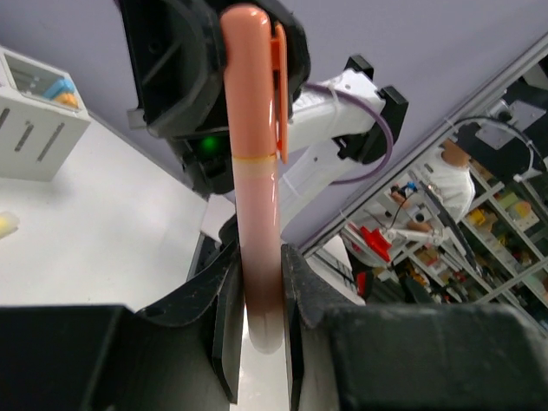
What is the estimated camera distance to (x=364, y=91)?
0.393 meters

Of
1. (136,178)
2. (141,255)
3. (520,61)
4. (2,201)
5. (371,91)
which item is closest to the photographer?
(371,91)

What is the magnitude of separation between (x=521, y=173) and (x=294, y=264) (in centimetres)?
81.9

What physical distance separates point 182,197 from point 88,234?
0.274 meters

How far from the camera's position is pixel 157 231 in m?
0.618

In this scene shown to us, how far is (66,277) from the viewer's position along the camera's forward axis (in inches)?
16.88

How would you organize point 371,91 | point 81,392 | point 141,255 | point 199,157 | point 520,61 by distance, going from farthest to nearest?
point 520,61, point 141,255, point 371,91, point 199,157, point 81,392

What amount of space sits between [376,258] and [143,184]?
1.160 m

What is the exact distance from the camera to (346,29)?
707 millimetres

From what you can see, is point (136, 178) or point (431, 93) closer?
point (136, 178)

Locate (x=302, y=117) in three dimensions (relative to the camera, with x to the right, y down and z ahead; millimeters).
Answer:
(29, -90, 349)

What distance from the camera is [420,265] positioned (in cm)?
425.8

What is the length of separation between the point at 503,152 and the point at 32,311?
921 millimetres

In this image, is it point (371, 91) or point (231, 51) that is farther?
point (371, 91)

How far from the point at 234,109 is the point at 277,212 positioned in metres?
0.036

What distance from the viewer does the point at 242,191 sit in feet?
0.356

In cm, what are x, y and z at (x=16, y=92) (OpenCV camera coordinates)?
(-30.0, -13.2, 39.6)

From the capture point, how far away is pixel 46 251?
43.3cm

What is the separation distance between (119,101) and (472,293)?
16.340ft

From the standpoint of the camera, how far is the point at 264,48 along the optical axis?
0.309 feet

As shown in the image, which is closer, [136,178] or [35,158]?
[35,158]

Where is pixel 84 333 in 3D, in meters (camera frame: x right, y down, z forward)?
(-0.019, 0.013, 0.033)

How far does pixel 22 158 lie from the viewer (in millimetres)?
453
